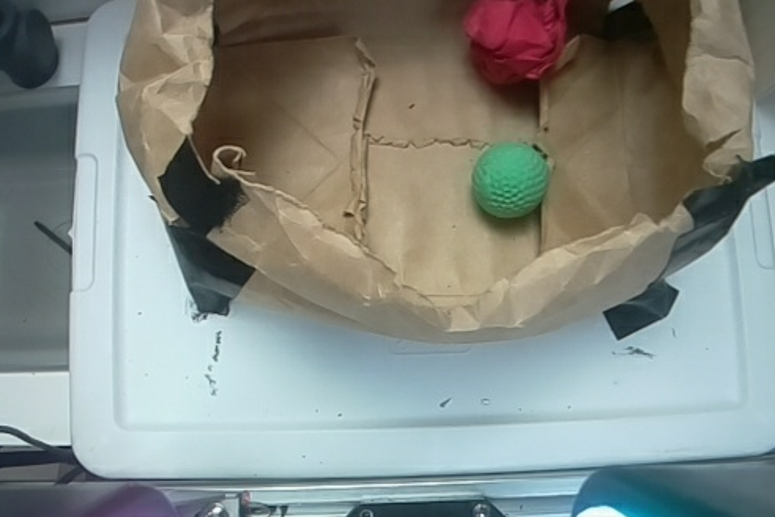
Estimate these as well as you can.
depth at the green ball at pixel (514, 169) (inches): 10.3
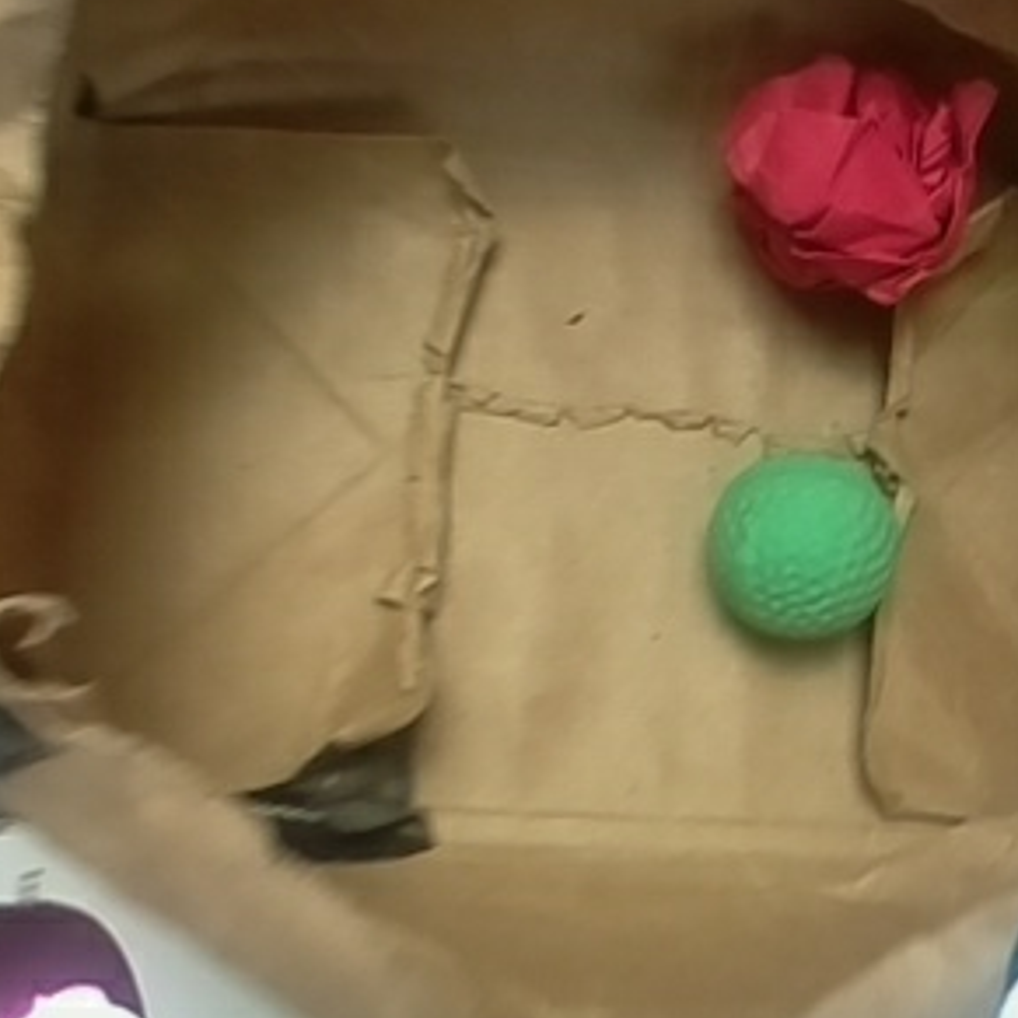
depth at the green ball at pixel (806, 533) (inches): 9.2
